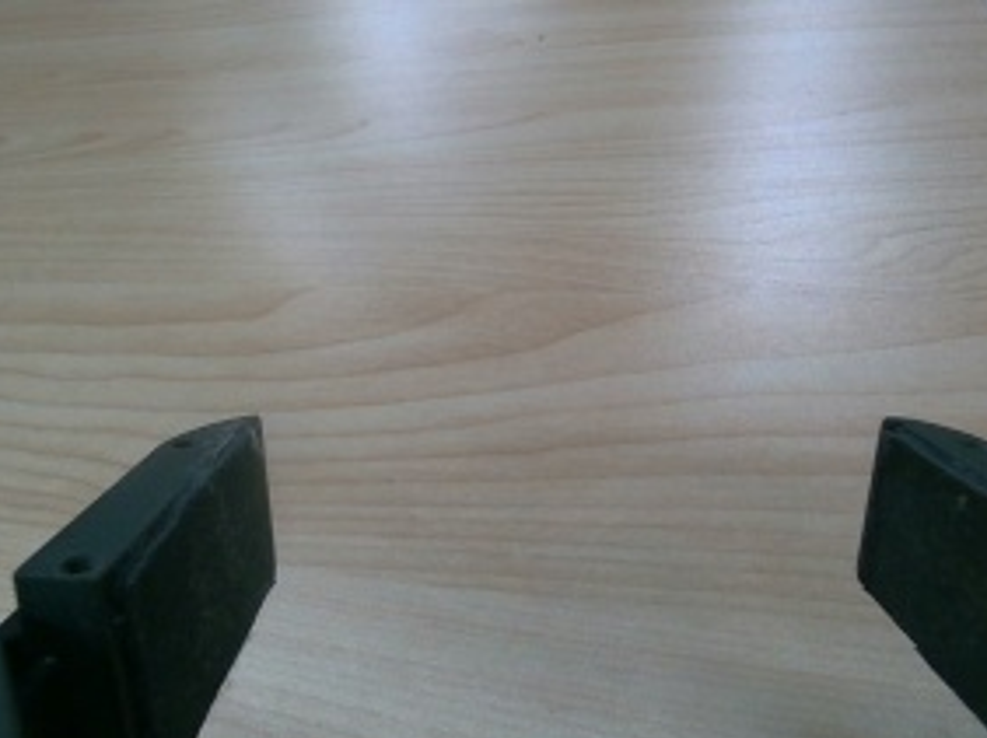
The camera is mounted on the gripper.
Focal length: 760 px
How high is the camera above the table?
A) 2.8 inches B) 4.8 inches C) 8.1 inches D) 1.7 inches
B
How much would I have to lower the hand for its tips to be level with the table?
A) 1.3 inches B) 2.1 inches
A
